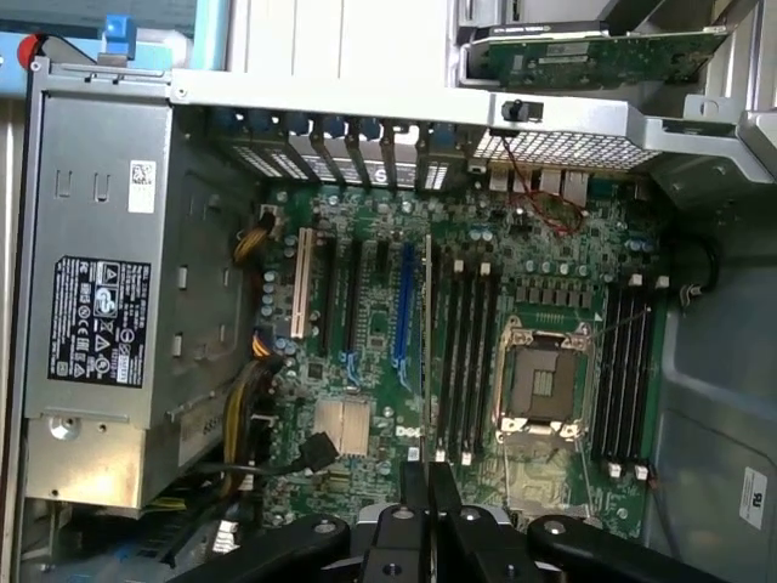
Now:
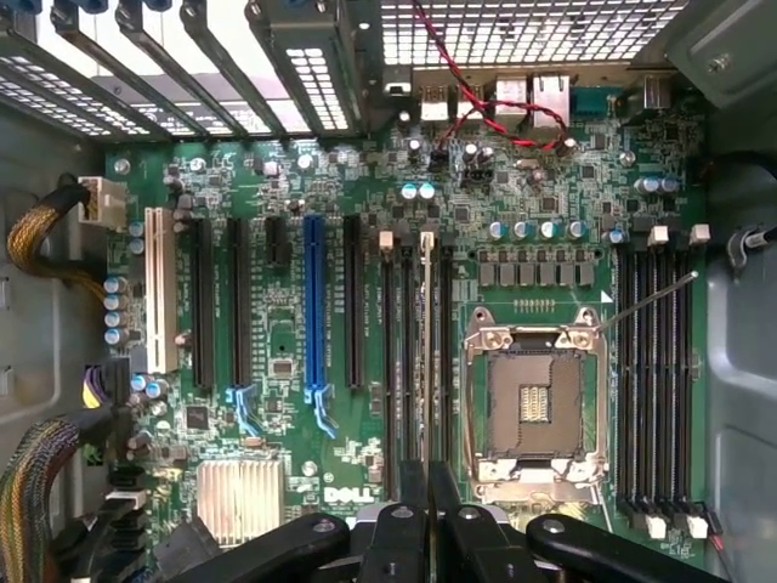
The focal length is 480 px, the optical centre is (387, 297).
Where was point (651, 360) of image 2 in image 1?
[623, 361]
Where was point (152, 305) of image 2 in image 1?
[298, 292]
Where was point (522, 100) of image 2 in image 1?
[557, 186]
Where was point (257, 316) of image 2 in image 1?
[363, 306]
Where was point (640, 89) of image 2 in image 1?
[633, 183]
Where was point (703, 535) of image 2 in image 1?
[644, 477]
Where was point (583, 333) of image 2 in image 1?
[580, 339]
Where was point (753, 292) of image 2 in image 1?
[691, 323]
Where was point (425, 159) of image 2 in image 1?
[487, 213]
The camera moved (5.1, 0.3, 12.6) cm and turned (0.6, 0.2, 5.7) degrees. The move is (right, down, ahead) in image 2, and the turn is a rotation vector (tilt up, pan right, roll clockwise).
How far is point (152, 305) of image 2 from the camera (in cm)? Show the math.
In image 1: (298, 292)
Lens distortion: small
Corrected for the turn = (298, 292) rotated by (-0.6, -0.2, -5.7) degrees = (296, 306)
Shift in x = 296 - 152 = 144 px
Pixels from centre = 296 - 387 = -91 px
Depth = (focal length · move right - pixels from centre · move ahead) / shift = (480 · 5.1 - (-91) · 12.6) / 144 = (2448 - (-1146.6)) / 144 = 3594.6 / 144 = 25.0 cm
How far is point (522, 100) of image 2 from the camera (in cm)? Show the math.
In image 1: (557, 186)
Lens distortion: small
Corrected for the turn = (557, 186) rotated by (-0.6, -0.2, -5.7) degrees = (543, 175)
Shift in y = 175 - 100 = 75 px
Pixels from centre = 175 - 297 = -122 px
Depth = (focal length · move down - pixels from centre · move ahead) / shift = (480 · 0.3 - (-122) · 12.6) / 75 = (144 - (-1537.2)) / 75 = 1681.2 / 75 = 22.4 cm
